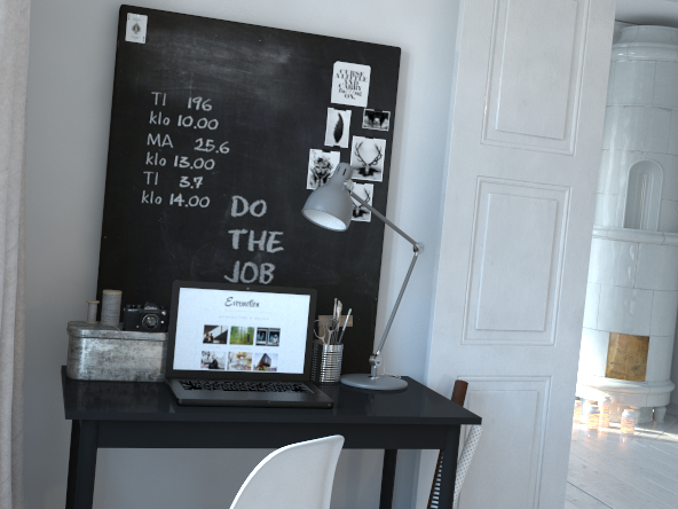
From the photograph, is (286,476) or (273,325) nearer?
(286,476)

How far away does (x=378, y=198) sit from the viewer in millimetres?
3586

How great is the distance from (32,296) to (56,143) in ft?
1.62

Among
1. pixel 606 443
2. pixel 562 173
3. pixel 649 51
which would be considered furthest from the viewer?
pixel 649 51

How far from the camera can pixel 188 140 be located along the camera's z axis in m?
3.39

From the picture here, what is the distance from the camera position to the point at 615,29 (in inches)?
281

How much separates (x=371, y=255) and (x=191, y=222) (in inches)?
25.0

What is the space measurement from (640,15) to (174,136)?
4.52 metres

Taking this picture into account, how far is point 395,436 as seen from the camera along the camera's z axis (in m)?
2.96

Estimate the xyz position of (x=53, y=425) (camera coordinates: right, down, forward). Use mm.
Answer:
(-926, 558, 3404)

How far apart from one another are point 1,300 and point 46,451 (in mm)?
984

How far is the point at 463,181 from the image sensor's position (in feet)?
11.6

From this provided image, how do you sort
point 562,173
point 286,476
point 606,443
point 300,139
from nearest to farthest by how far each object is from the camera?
point 286,476 < point 300,139 < point 562,173 < point 606,443

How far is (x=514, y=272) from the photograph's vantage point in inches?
145

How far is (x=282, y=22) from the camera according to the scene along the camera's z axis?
3.50 meters

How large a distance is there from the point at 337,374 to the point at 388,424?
42 cm

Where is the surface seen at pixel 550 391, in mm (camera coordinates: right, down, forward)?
(800, 519, 3794)

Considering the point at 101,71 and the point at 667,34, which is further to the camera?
the point at 667,34

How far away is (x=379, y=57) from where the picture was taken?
3.55 metres

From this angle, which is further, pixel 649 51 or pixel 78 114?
pixel 649 51

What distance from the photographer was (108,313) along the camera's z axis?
316 cm

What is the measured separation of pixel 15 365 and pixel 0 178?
714 millimetres

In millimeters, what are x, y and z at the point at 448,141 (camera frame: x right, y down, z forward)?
(382, -394, 3530)
